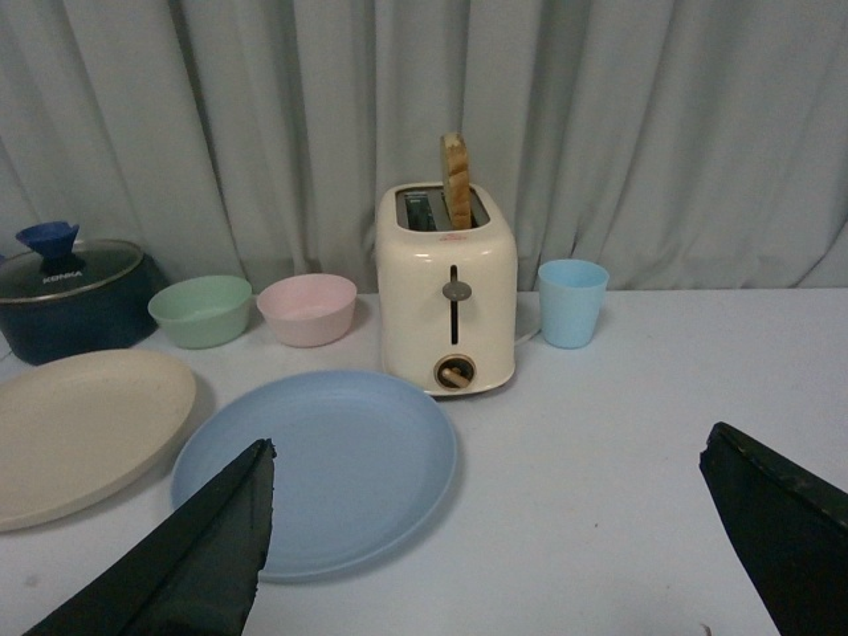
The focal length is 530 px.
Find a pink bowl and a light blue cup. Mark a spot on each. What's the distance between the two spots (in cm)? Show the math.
Pink bowl: pixel (310, 297), depth ≈ 67.9 cm
Light blue cup: pixel (581, 297), depth ≈ 56.0 cm
Gap across the image ≈ 31.2 cm
Depth gap = 67.9 - 56.0 = 11.9 cm
Straight-line distance = sqrt(gap across the image^2 + depth gap^2) = sqrt(31.2^2 + 11.9^2) = 33.4 cm
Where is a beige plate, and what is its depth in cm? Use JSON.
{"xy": [89, 420], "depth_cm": 50.4}
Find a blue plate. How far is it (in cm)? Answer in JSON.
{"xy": [363, 440], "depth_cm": 47.6}
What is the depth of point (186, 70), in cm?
56.9
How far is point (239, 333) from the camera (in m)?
0.636
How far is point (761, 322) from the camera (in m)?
0.644
